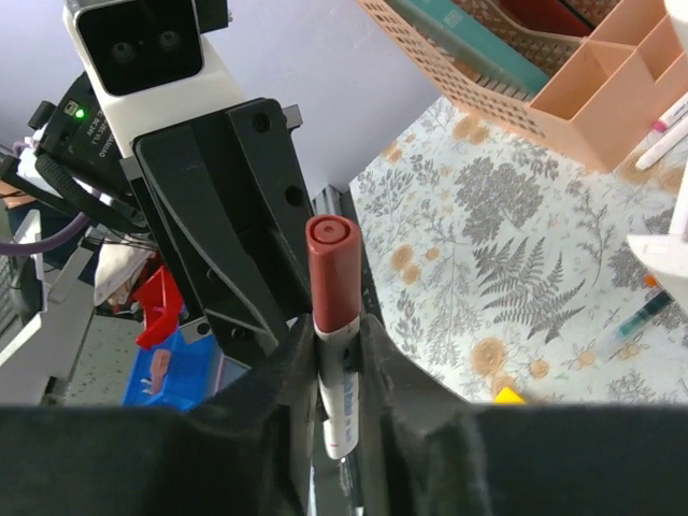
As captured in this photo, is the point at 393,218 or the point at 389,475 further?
the point at 393,218

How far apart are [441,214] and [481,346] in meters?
0.212

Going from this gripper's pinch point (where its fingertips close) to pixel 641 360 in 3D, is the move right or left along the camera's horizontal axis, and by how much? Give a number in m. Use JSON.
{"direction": "right", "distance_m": 0.242}

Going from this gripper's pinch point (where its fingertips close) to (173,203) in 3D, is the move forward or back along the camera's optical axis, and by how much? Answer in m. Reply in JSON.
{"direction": "forward", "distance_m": 0.023}

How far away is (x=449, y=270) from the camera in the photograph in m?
0.576

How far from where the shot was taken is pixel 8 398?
203.6 centimetres

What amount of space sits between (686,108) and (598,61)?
9.3 centimetres

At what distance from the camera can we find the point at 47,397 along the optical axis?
214.7 centimetres

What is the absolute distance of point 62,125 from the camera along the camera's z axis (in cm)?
22.9

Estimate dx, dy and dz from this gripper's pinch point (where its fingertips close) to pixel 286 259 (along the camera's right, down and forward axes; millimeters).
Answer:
(-20, -19, 29)

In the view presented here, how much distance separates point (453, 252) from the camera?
23.08 inches

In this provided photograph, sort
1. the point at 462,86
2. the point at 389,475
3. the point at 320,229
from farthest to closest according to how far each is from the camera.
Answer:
the point at 462,86 > the point at 320,229 > the point at 389,475

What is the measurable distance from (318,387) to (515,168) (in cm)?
51.1

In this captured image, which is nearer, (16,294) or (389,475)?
(389,475)

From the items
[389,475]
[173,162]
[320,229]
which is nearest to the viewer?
[389,475]

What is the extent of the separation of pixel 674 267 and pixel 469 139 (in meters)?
0.528

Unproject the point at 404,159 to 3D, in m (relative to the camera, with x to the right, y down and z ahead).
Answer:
(0.100, -0.162, 0.768)

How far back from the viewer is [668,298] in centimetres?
37.5

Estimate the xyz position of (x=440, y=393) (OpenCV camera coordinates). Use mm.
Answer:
(17, 24, 82)

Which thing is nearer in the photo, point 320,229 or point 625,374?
point 320,229

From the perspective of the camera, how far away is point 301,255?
17.5cm

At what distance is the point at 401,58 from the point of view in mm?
778

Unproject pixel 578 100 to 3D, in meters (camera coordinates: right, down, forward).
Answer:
(0.246, -0.165, 0.488)

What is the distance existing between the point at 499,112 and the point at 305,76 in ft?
1.131

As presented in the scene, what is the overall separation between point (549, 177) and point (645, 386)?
0.833ft

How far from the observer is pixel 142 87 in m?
0.184

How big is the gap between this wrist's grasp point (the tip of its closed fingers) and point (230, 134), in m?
0.091
